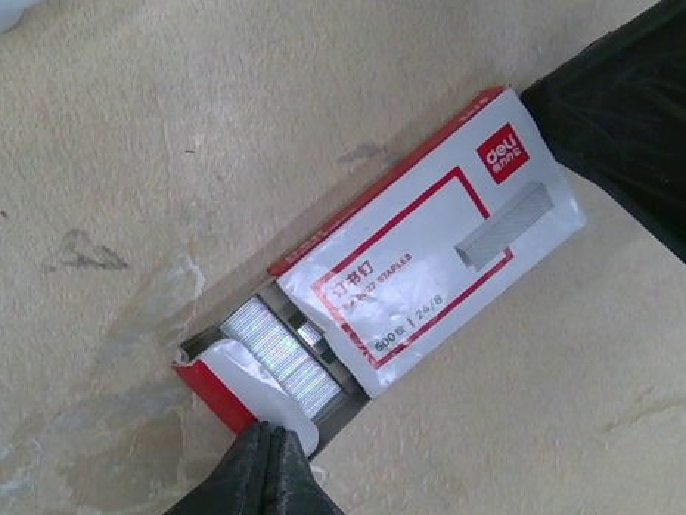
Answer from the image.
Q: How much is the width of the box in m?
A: The real-world width of the box is close to 0.039m.
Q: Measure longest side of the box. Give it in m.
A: The actual length of the box is close to 0.097m.
